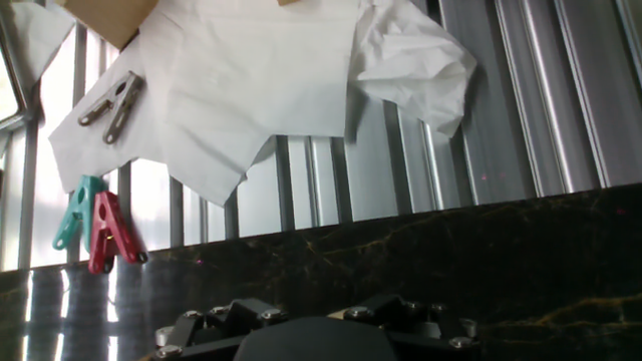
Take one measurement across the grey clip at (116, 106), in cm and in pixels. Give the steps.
True size: about 2.4 cm
Edges: (104, 95), (128, 118)
Size in pixels = sqrt((128 - 104)^2 + (118 - 95)^2) = 33 px
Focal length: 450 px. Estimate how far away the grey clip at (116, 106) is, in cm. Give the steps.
Depth = focal length * true size / size in pixels = 450 * 2.4 / 33 = 32.7 cm
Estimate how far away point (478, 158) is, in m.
0.302
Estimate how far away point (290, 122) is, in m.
0.320
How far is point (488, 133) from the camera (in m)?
0.304
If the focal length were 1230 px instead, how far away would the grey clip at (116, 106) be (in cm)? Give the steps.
Depth = focal length * true size / size in pixels = 1230 * 2.4 / 33 = 89.5 cm
